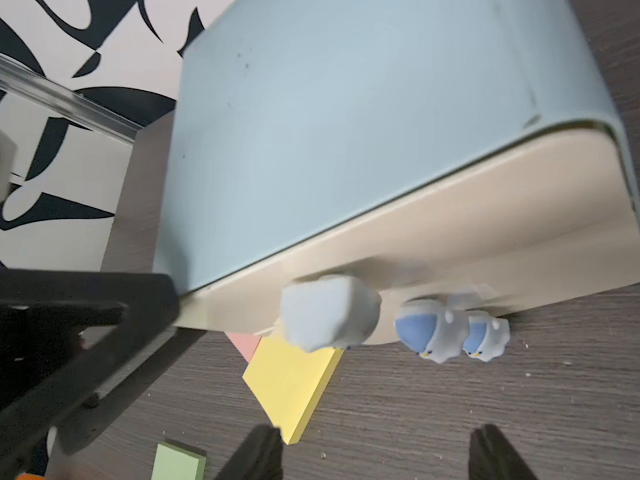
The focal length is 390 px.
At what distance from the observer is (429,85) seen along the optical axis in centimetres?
9.3

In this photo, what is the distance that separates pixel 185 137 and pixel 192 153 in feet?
0.04

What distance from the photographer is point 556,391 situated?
195mm

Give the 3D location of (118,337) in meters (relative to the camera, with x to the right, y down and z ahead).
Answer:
(-0.061, 0.028, 0.136)

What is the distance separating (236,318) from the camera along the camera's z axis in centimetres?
16.9

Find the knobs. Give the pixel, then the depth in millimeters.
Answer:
(329, 318), 119 millimeters

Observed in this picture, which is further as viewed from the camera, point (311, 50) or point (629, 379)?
point (629, 379)

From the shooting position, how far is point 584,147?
72 mm

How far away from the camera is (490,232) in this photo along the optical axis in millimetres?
106

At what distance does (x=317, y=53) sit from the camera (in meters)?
0.13

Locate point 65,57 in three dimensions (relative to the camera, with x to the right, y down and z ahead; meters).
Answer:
(-0.377, -0.260, 0.651)

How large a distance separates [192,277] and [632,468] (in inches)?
8.16

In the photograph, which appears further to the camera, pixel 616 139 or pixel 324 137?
pixel 324 137

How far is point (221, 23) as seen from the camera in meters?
0.19

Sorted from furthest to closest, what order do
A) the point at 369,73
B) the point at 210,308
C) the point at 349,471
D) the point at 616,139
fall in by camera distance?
the point at 349,471 > the point at 210,308 > the point at 369,73 > the point at 616,139

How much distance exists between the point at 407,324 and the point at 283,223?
0.229ft

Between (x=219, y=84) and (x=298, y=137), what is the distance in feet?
0.23

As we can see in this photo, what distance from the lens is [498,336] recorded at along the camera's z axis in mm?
198
